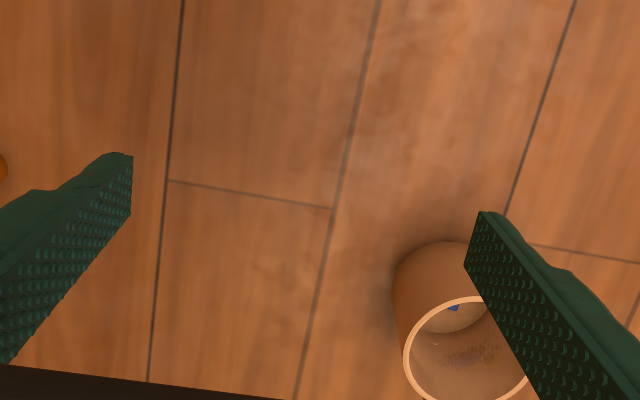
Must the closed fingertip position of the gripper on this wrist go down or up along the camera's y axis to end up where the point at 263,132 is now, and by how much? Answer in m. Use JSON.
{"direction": "up", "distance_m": 0.054}

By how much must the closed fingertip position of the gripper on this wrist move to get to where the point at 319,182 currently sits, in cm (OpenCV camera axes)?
(0.5, -1.8, 20.9)

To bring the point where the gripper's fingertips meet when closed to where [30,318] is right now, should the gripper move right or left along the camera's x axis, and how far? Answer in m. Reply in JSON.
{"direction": "left", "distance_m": 0.063}

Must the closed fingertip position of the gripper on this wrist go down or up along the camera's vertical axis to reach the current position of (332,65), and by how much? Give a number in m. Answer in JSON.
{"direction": "up", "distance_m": 0.099}

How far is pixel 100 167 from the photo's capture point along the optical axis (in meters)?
0.180

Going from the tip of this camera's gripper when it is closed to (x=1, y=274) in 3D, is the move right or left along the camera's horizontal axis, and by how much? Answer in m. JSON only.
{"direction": "left", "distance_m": 0.060}

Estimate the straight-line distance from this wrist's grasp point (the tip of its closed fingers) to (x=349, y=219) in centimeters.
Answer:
22.2

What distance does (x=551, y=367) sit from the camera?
0.141 metres

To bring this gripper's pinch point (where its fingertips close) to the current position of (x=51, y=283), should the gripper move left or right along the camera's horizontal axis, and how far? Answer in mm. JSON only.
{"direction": "left", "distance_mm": 63}

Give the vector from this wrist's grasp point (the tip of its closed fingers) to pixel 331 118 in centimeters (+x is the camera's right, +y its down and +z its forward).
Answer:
(1.4, -6.4, 19.2)

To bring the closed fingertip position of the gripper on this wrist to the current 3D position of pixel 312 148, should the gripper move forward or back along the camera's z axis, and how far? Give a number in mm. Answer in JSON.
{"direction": "forward", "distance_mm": 200}

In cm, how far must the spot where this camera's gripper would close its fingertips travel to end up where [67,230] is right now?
8.8

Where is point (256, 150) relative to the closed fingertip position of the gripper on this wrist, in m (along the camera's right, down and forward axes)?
(-0.042, -0.042, 0.201)

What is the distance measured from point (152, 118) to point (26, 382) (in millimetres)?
350

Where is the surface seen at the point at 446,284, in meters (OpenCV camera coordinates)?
(0.085, 0.057, 0.369)

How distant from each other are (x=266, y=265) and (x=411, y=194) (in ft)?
0.421

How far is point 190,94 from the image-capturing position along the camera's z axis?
0.394 meters

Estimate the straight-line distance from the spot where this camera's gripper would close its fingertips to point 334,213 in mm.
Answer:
219

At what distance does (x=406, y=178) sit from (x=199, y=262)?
17.7cm

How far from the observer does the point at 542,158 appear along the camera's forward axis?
1.344ft
